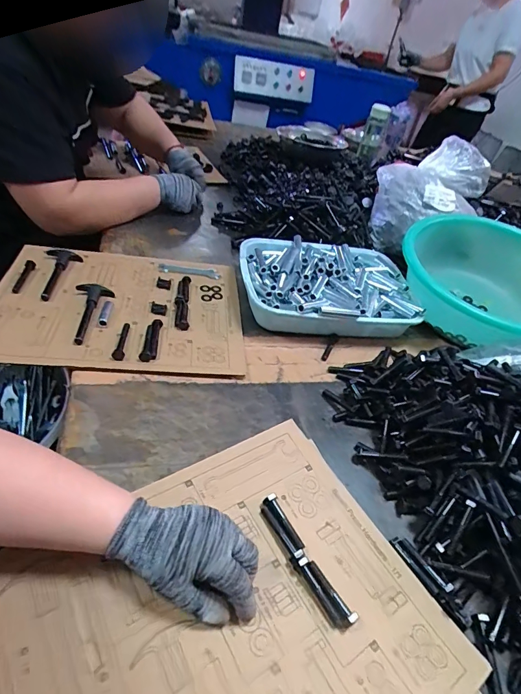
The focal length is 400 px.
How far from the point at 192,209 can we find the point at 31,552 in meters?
0.828

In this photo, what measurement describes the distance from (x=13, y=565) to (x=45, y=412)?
0.380 meters

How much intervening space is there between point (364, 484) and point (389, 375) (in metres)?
0.170

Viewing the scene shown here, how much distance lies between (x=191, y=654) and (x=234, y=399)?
0.946 ft

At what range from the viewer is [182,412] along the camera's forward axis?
20.31 inches

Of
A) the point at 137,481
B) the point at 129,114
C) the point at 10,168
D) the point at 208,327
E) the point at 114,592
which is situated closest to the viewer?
the point at 114,592

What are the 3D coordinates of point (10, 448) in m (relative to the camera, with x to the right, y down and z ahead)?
(-0.208, 0.084, 0.330)

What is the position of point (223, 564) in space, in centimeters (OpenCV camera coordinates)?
(-3.1, 18.0, 32.8)

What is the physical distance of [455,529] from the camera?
43.0cm

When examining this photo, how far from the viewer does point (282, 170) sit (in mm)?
1144

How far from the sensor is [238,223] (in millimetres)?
921

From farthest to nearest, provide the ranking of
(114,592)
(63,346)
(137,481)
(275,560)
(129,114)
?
(129,114), (63,346), (137,481), (275,560), (114,592)

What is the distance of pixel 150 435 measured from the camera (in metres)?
0.483

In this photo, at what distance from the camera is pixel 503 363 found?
593mm

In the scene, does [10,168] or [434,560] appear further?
[10,168]

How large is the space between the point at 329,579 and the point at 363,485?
13.0 cm

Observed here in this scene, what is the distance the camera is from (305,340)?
0.673 metres

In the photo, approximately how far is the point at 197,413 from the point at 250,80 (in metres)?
2.455

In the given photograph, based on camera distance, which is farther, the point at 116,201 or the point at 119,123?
the point at 119,123

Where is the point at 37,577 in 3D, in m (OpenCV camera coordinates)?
(-0.191, 0.198, 0.340)

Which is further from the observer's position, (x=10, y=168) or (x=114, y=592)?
(x=10, y=168)

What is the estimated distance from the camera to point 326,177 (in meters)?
1.066

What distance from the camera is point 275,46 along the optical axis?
203.8 centimetres
